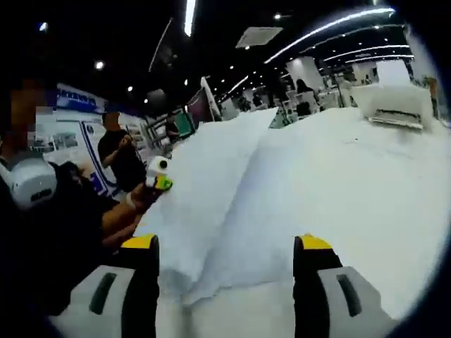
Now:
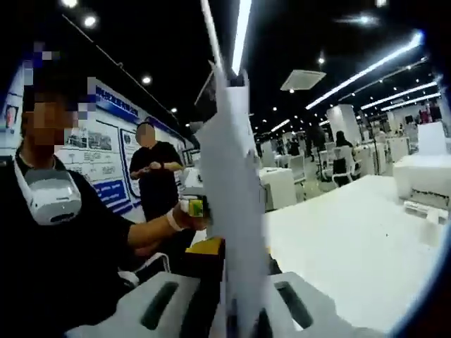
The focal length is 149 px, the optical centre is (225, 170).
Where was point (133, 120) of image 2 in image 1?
[93, 110]
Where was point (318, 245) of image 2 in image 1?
[289, 160]
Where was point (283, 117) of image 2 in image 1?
[242, 75]
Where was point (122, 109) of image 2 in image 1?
[80, 102]
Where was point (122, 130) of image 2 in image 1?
[83, 122]
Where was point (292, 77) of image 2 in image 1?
[247, 34]
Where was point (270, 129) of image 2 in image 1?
[230, 88]
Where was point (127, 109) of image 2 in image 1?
[85, 100]
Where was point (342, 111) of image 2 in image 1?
[302, 63]
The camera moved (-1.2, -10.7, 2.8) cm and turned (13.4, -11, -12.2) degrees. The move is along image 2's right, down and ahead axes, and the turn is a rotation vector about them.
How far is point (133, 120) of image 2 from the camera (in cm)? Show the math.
In image 1: (93, 110)
Lens distortion: too large to triangulate
Depth by eye: about 220.4 cm
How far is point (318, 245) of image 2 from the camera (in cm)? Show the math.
In image 1: (289, 160)
Lens distortion: too large to triangulate
Depth by eye: about 32.5 cm
